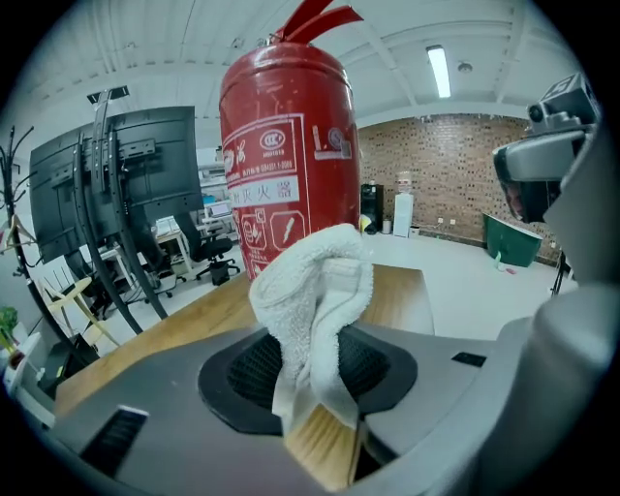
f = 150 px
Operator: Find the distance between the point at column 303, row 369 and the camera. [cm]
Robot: The point at column 303, row 369 sits about 8.6 cm away.
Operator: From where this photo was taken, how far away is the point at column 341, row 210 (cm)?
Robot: That's 10.6 cm.
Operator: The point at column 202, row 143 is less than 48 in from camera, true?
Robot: no
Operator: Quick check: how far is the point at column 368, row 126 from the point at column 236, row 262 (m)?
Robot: My estimate is 3.967 m.
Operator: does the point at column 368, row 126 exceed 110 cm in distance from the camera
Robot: yes
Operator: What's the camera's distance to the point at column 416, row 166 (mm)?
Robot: Around 2291 mm.
